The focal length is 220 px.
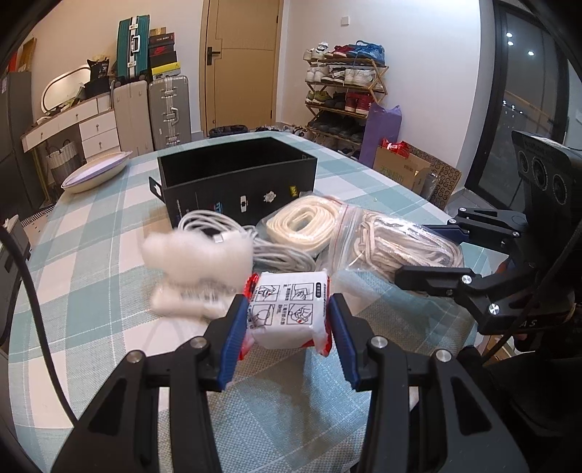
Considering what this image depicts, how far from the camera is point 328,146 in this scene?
5.943ft

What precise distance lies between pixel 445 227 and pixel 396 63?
169.4 centimetres

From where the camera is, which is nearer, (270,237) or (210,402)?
(210,402)

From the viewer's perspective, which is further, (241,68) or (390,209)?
(241,68)

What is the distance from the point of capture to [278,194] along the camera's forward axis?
24.6cm

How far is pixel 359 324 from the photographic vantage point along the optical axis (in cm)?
9.2

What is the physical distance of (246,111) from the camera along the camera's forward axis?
229.4cm

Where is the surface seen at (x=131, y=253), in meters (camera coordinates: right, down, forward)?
(-0.183, 0.013, 0.211)

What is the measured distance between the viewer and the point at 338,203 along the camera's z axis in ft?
0.79

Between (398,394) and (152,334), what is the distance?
175 millimetres

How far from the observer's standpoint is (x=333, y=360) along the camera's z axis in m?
0.15

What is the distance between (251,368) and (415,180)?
130.9 cm

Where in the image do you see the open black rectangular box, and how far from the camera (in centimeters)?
[236,182], 21.1 centimeters

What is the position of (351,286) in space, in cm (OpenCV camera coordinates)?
(5.9, 4.2, 20.4)

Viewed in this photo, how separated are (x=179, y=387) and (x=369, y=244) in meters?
0.14

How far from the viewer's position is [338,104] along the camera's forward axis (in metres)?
1.46

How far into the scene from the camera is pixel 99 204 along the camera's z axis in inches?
11.37

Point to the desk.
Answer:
(91, 255)

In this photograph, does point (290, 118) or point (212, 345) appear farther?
point (290, 118)

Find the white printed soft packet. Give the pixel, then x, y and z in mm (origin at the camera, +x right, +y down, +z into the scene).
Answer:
(287, 309), at (-1, 36, 115)
